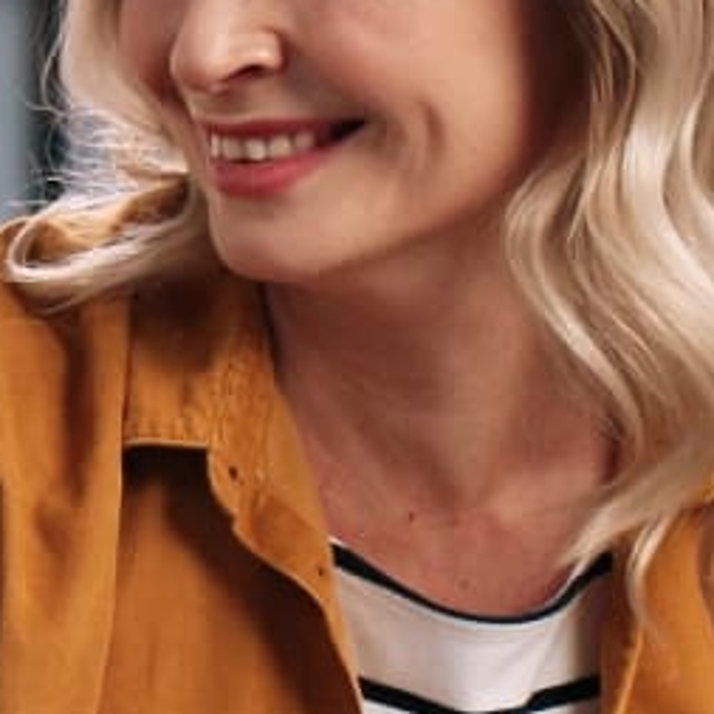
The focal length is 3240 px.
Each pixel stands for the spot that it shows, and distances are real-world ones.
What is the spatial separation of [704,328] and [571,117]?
0.12 metres

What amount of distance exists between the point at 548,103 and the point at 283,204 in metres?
0.16

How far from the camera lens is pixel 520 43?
1.49 meters

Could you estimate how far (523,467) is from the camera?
1587mm

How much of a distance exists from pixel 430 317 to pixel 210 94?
17 centimetres

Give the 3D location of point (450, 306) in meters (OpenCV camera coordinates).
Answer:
(0.04, -0.02, 1.55)

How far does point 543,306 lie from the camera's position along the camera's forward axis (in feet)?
4.99

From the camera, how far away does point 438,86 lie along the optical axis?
145 centimetres

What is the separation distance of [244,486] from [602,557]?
0.59ft

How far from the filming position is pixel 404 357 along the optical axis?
156cm

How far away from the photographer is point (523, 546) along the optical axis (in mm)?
1570

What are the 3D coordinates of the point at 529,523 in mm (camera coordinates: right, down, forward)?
(84, 81, 1577)

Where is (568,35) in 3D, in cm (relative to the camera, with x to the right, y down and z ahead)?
(10, -15, 151)

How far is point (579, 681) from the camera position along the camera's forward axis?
153cm

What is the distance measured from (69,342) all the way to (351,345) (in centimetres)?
14

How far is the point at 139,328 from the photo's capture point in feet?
5.15

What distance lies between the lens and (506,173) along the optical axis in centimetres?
151

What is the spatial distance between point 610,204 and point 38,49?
2.45m
